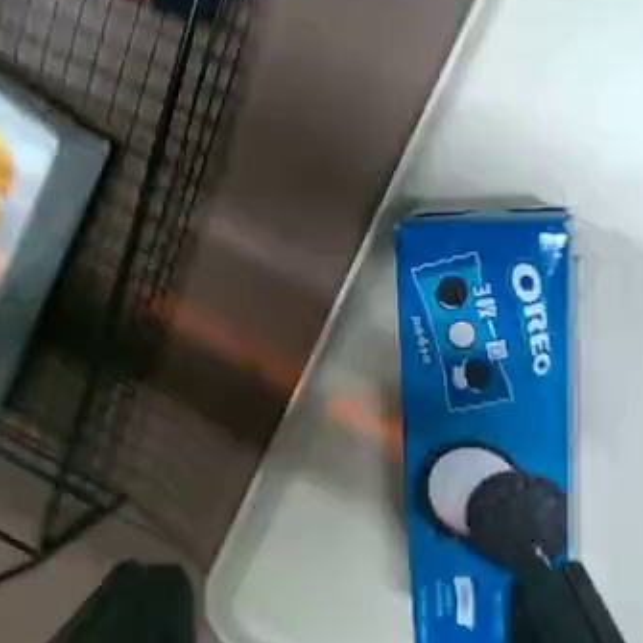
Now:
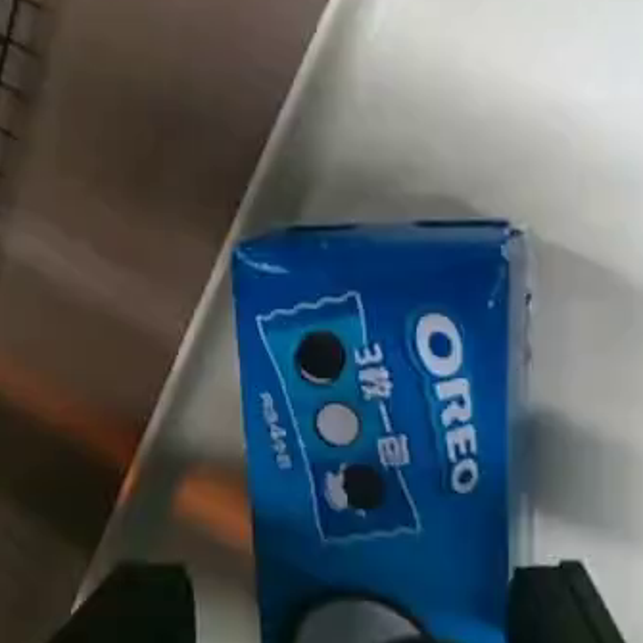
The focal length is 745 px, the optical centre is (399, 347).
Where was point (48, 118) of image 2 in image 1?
[243, 144]
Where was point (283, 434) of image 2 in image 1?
[426, 342]
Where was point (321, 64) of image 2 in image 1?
[436, 107]
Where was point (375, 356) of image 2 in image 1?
[486, 291]
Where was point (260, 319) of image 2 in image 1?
[413, 270]
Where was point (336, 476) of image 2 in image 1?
[460, 368]
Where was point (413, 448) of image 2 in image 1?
[509, 347]
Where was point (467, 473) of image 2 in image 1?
[543, 362]
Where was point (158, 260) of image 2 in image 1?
[318, 240]
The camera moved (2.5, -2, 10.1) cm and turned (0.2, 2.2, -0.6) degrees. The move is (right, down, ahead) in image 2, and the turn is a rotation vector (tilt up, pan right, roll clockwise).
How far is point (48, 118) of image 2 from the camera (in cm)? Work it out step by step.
Match in image 1: (243, 144)
Lens distortion: small
With the camera's turn undone = (243, 144) rotated by (-0.2, -2.2, 0.6) degrees = (215, 143)
Shift in x = 215 - 48 = 167 px
Pixels from centre = 215 - 399 = -184 px
Depth = (focal length * move right - pixels from centre * move ahead) / shift = (745 * 2.5 - (-184) * 10.1) / 167 = (1862.5 - (-1858.4)) / 167 = 3720.9 / 167 = 22.3 cm
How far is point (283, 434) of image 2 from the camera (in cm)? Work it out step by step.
Match in image 1: (426, 342)
Lens distortion: small
With the camera's turn undone = (426, 342) rotated by (-0.2, -2.2, 0.6) degrees = (397, 345)
Shift in x = 397 - 283 = 114 px
Pixels from centre = 397 - 399 = -2 px
Depth = (focal length * move right - pixels from centre * move ahead) / shift = (745 * 2.5 - (-2) * 10.1) / 114 = (1862.5 - (-20.2)) / 114 = 1882.7 / 114 = 16.5 cm
